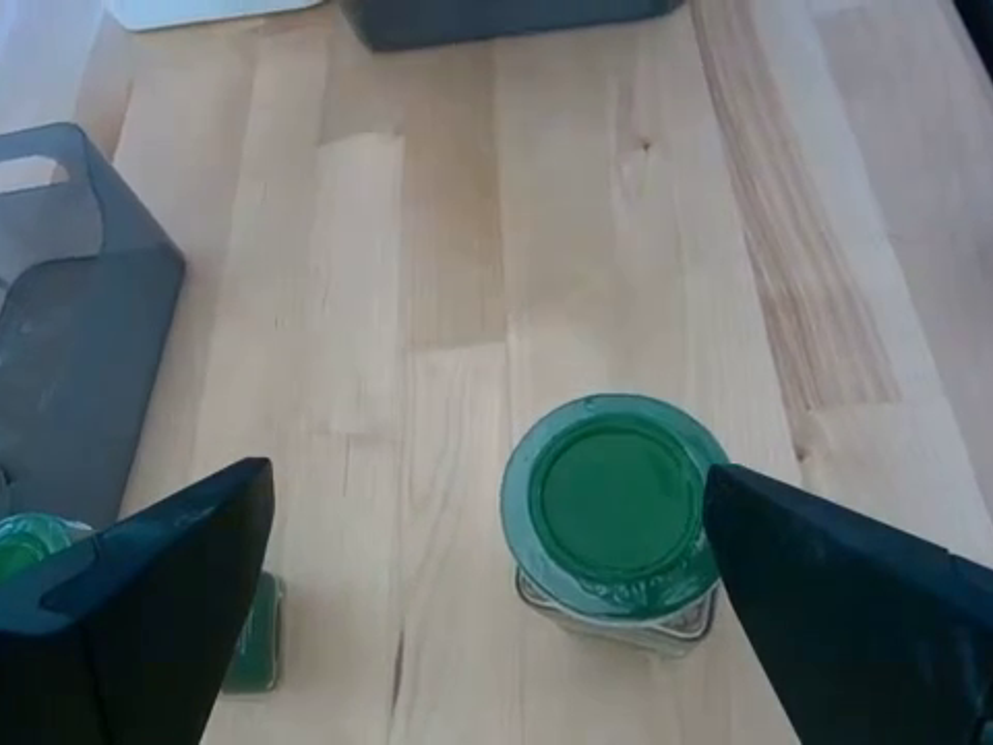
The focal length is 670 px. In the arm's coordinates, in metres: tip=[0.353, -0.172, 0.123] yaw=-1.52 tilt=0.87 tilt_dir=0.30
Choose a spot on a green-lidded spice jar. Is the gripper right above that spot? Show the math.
Green-lidded spice jar: at (615, 456)
Going straight down, the gripper lands at: (501, 536)
Offset right in the image ≈ 0.024 m
Offset up in the image ≈ 0.014 m
Image right, in the arm's axes = (cos(yaw), sin(yaw)) = (cos(-1.52), sin(-1.52)) = (0.051, -0.999)
Image up, in the arm's axes = (-sin(yaw), cos(yaw)) = (0.999, 0.051)
Move = offset right × image right + offset up × image up = 0.024 × (0.051, -0.999) + 0.014 × (0.999, 0.051) = (0.015, -0.023) m
Goal = tip + move = (0.353, -0.172) + (0.015, -0.023) = (0.368, -0.195) m
Length of the move = √(0.015² + (-0.023)²) = 0.027 m
Lined up (within 0.02 m)? 0.027 ≥ 0.02, so no
